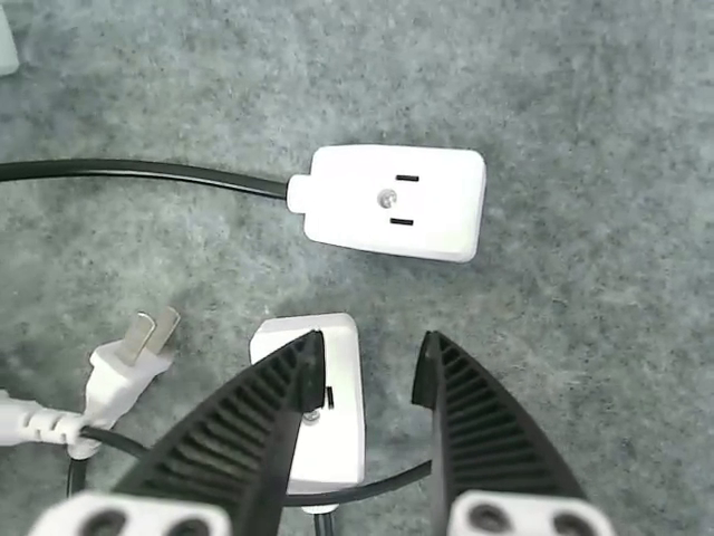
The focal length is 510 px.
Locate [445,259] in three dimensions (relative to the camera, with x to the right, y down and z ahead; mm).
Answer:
(27, -1, 145)

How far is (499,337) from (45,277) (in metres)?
0.15

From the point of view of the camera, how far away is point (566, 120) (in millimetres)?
171

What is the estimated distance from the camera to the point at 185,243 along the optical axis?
168 mm

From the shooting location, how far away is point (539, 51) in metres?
0.17

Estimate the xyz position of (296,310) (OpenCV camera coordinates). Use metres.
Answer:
(-0.018, 0.016, 0.168)

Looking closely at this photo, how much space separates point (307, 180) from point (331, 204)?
0.01 metres

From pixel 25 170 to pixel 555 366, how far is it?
0.18 meters

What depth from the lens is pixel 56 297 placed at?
167mm

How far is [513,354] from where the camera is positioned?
0.553ft

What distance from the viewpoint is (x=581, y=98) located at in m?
0.17

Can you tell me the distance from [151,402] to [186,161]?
0.08 m

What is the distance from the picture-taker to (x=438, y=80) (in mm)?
170

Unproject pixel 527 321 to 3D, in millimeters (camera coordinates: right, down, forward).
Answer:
(58, 20, 169)

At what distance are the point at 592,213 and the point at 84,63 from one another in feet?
0.58

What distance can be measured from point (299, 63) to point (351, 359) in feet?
0.33

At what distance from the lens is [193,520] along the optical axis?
73 millimetres

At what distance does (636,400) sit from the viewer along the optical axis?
0.17 meters
